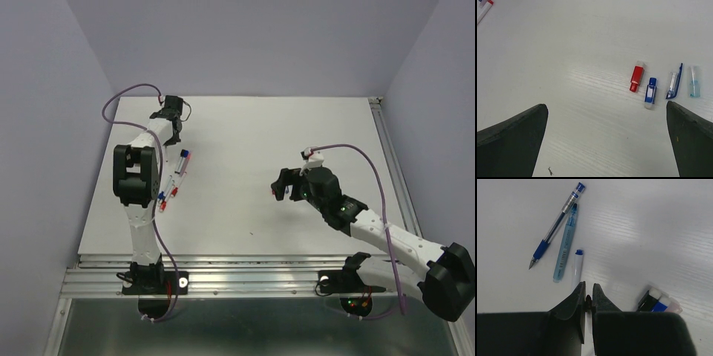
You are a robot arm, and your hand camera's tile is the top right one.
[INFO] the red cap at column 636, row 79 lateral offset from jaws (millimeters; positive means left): -37
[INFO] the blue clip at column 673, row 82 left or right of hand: right
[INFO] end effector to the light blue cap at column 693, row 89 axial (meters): 0.07
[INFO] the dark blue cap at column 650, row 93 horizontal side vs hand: right
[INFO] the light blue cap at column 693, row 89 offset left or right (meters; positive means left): -0.10
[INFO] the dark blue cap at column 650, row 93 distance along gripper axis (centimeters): 8
